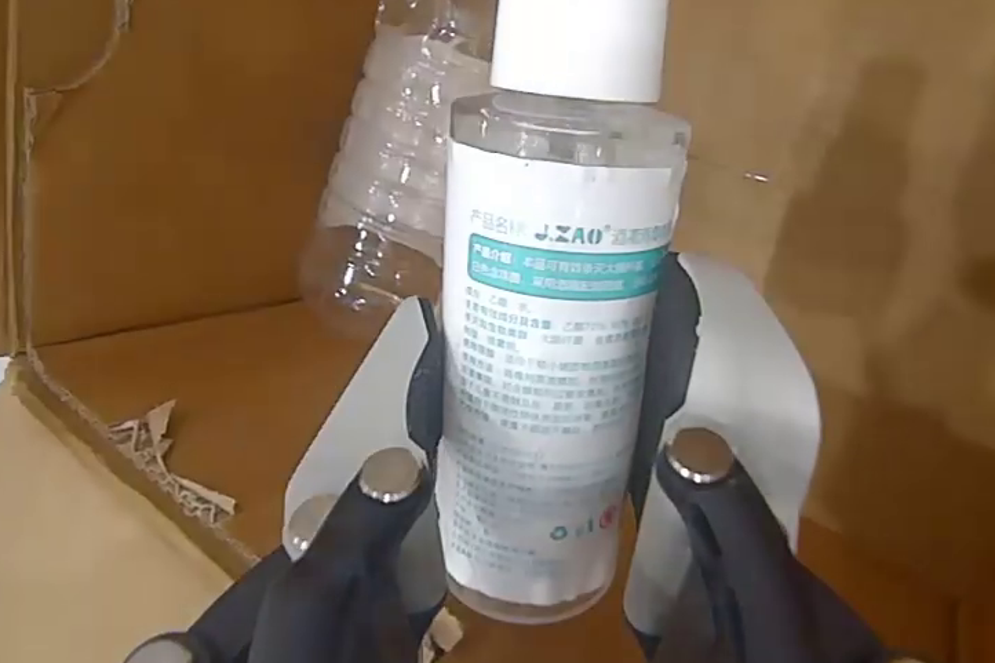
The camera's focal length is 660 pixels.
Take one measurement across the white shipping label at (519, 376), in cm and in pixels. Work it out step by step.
Real size ≈ 3.4 cm
Edges: (447, 369), (641, 389)
Apparent size = √((641 − 447)² + (389 − 369)²) = 195 px
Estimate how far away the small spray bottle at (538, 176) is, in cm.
10.8
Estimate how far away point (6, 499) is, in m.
0.190
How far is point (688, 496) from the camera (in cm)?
8.4
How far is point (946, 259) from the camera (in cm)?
19.9
